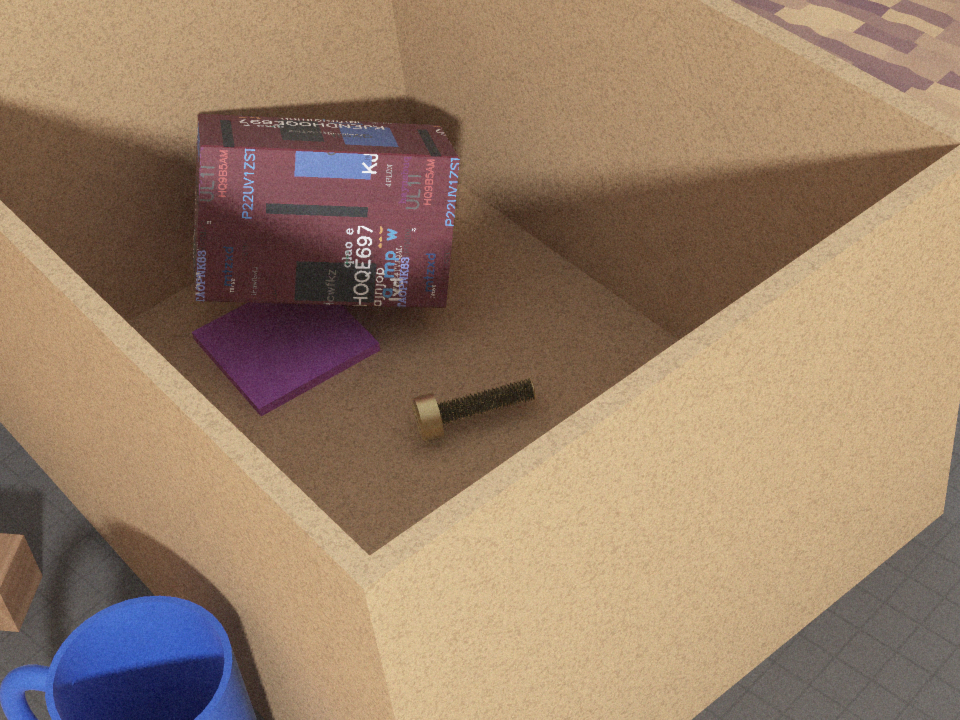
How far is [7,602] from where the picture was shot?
2.605ft

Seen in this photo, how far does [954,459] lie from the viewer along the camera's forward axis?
2.705 ft

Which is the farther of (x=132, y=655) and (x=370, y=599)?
(x=132, y=655)

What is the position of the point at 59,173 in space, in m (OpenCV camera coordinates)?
(-0.212, -0.094, 0.865)

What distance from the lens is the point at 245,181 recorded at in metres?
0.852

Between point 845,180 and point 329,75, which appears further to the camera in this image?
point 329,75

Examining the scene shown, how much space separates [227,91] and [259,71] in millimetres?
21

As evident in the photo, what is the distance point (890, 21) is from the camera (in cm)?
215.5

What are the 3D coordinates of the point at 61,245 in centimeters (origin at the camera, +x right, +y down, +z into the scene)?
(-21.6, -5.9, 88.9)

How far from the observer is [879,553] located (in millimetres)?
778

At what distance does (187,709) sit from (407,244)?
0.269m

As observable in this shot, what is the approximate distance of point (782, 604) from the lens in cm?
73.8

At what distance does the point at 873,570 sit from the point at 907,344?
142mm

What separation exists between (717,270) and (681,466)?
0.231m

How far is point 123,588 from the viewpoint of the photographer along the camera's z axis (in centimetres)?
82.0

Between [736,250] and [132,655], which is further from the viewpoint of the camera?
[736,250]

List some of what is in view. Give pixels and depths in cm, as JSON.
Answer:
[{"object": "tile", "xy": [283, 348], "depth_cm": 91.1}]

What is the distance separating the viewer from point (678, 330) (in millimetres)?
890
